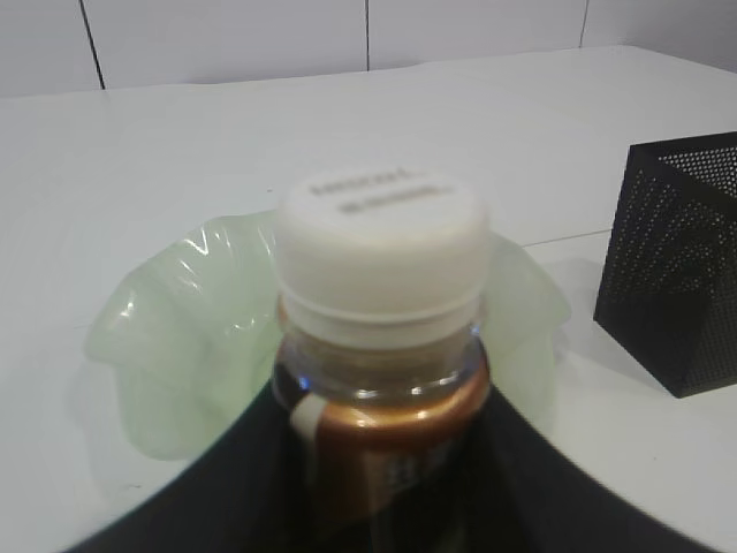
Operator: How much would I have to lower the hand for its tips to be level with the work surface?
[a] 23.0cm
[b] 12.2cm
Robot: b
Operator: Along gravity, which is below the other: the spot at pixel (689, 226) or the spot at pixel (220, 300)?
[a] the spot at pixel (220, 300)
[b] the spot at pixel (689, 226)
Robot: a
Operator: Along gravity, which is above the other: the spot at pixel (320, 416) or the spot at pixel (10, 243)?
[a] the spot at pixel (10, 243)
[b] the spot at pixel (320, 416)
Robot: b
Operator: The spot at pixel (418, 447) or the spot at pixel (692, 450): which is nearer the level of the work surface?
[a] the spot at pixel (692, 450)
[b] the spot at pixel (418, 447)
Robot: a
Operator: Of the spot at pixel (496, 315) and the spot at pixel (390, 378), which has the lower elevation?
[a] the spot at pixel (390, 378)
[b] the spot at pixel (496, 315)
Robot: b
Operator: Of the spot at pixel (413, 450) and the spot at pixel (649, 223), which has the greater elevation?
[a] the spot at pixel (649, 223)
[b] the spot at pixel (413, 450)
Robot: b
